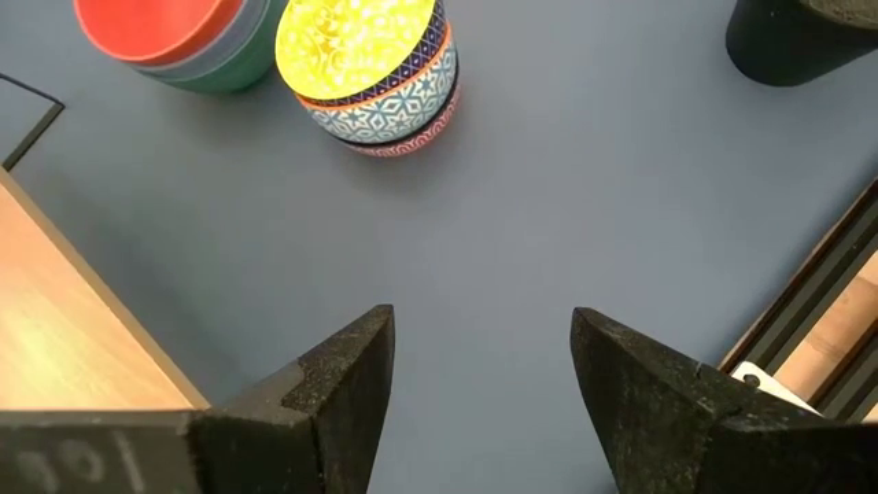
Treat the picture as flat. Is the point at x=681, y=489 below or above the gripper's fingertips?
The point at x=681, y=489 appears below the gripper's fingertips in the picture.
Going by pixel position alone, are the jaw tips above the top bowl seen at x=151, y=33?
No.
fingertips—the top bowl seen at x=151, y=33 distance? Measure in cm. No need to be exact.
The gap between the jaw tips and the top bowl seen at x=151, y=33 is about 40 centimeters.
